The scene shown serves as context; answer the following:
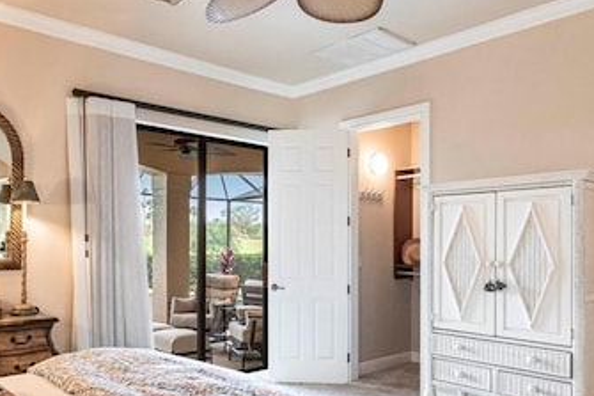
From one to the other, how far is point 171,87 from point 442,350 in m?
2.92

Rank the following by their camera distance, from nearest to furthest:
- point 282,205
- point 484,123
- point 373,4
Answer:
1. point 373,4
2. point 484,123
3. point 282,205

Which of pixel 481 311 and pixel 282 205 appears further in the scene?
pixel 282 205

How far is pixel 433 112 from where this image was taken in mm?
4567

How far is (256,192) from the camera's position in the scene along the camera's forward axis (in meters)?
5.47

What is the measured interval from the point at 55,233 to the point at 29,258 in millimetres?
258

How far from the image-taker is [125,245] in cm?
393

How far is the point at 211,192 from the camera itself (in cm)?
504

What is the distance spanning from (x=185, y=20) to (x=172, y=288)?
222cm

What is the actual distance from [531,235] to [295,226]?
2176 mm

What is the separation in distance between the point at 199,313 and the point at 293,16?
102 inches

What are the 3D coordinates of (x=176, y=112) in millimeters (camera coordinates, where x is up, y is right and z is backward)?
(690, -1008, -4530)

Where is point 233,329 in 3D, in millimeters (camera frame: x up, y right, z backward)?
(-1263, -622, -5126)

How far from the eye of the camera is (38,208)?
144 inches

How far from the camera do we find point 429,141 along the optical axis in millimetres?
4569

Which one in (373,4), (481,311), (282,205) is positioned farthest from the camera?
(282,205)

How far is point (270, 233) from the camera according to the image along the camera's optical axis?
16.9ft

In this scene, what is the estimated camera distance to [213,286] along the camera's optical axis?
498cm

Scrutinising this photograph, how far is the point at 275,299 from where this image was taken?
5.02 meters

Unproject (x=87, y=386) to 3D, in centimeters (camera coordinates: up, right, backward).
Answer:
(-76, -85, -209)

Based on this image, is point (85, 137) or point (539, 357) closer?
point (539, 357)

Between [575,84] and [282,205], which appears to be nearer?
[575,84]

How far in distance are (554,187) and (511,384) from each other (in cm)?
118
